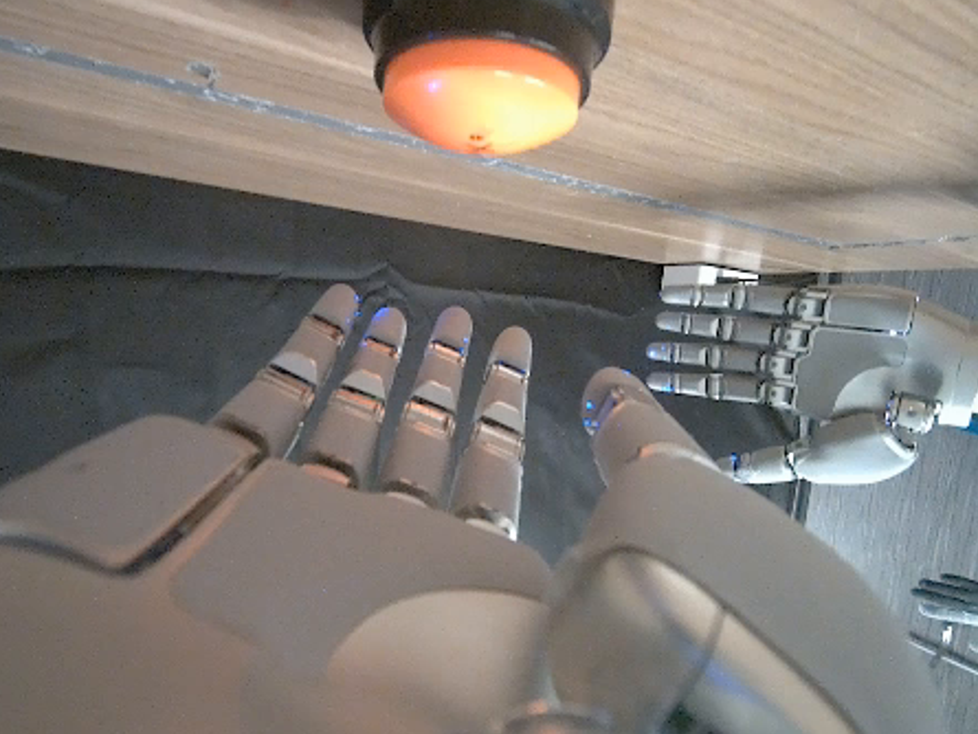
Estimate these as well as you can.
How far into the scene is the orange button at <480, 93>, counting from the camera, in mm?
151
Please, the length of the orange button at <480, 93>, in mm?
62
